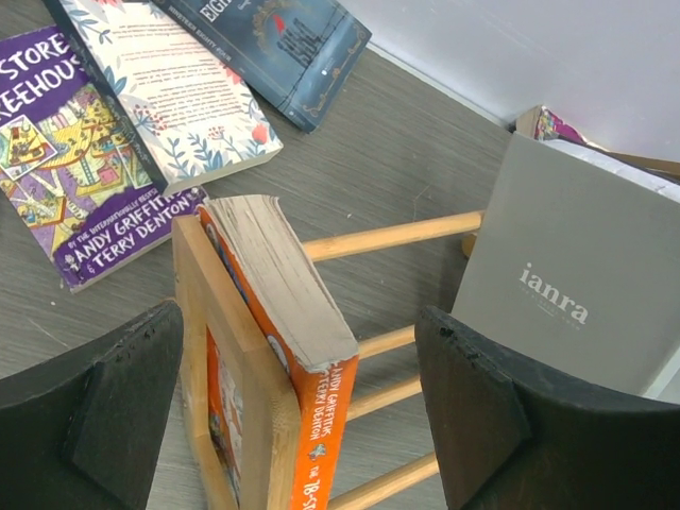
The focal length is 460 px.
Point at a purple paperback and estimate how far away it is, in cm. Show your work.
Position in the image: (97, 213)
Endpoints: (1, 41), (144, 251)
Apparent span = sqrt((144 - 1)**2 + (251 - 41)**2) = 254 px
True span ~ 19.8 cm
Distance from the camera = focal length * true span / apparent span = 460 * 19.8 / 254 = 35.9 cm
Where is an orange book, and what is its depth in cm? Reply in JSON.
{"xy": [296, 313], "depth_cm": 17.7}
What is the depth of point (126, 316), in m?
0.373
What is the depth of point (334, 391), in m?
0.170
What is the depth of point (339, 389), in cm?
17.0
